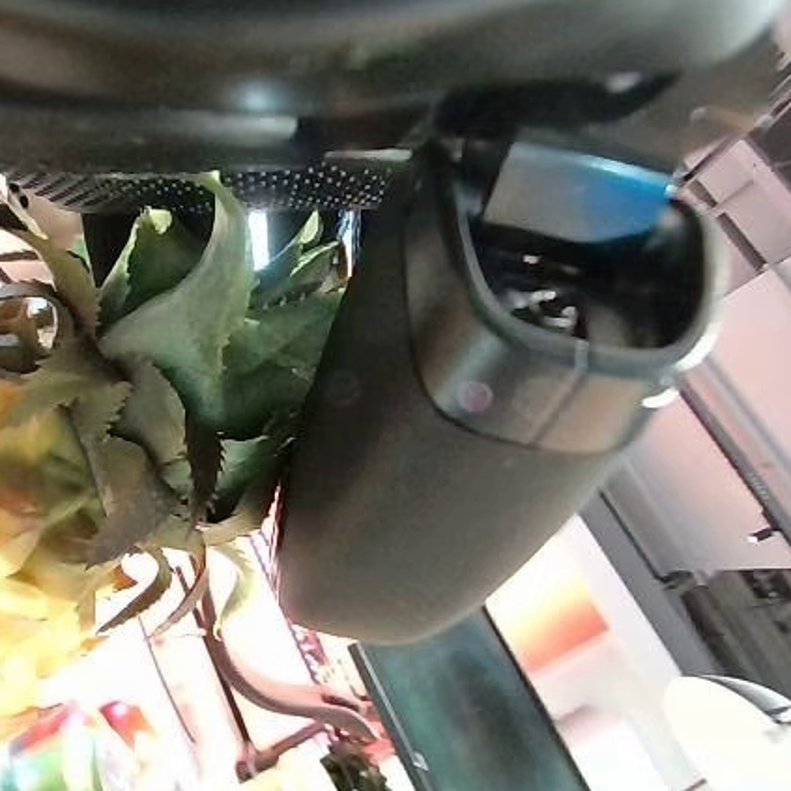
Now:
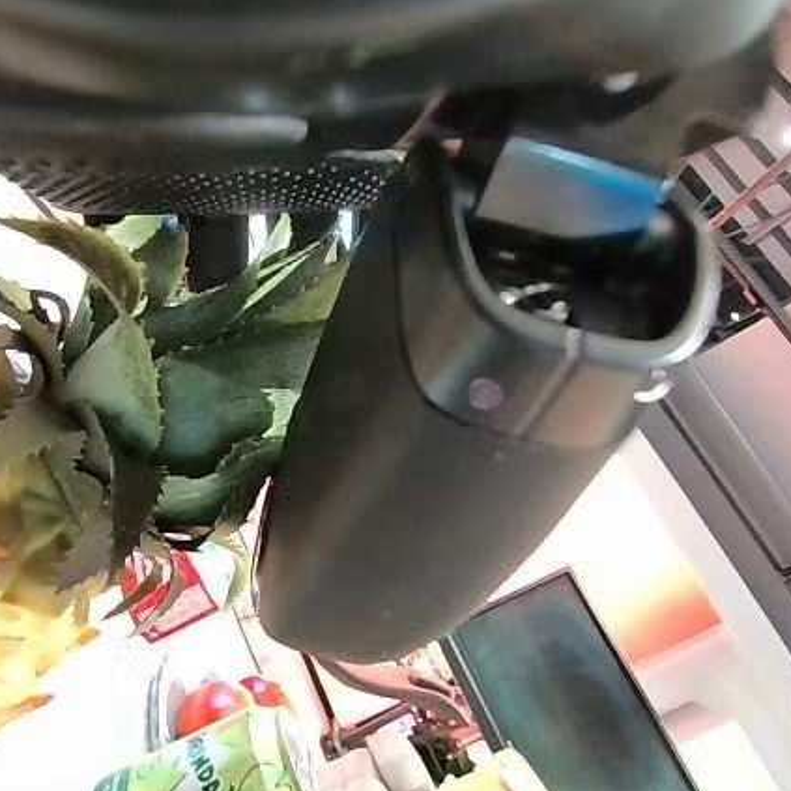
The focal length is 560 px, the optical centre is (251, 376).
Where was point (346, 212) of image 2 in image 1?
on the gripper
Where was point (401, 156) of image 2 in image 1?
on the gripper
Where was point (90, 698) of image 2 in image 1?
out of view
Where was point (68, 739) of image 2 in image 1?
out of view
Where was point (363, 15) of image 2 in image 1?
on the gripper
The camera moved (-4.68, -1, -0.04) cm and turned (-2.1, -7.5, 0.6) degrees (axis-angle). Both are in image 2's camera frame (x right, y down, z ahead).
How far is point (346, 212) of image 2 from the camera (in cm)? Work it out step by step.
In image 1: it moves with the camera, so can't triangulate
Estimated depth: about 9.2 cm
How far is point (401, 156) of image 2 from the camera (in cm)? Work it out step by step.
In image 1: it moves with the camera, so can't triangulate
Estimated depth: about 6.2 cm
